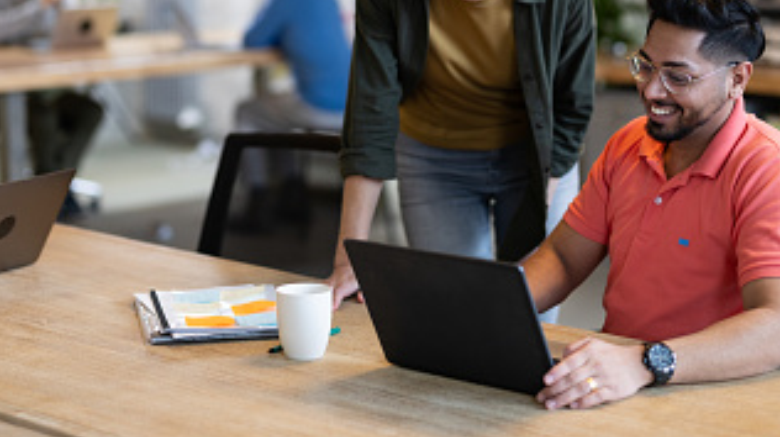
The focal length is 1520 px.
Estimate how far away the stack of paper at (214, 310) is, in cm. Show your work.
Edges: (139, 319), (275, 311)
Real span ≈ 21.9 cm
Span in the image = √((275 − 139)² + (319 − 311)²) = 136 px
Distance from the camera = focal length × real span ÷ span in the image = 1520 × 21.9 ÷ 136 = 244.8 cm
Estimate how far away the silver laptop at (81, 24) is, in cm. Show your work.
Edges: (54, 24), (117, 24)
Real span ≈ 28.7 cm
Span in the image = 117 − 54 = 63 px
Distance from the camera = focal length × real span ÷ span in the image = 1520 × 28.7 ÷ 63 = 692.4 cm
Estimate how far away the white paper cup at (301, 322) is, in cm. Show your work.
Edges: (304, 282), (304, 361)
Real span ≈ 11.4 cm
Span in the image = 361 − 282 = 79 px
Distance from the camera = focal length × real span ÷ span in the image = 1520 × 11.4 ÷ 79 = 219.3 cm
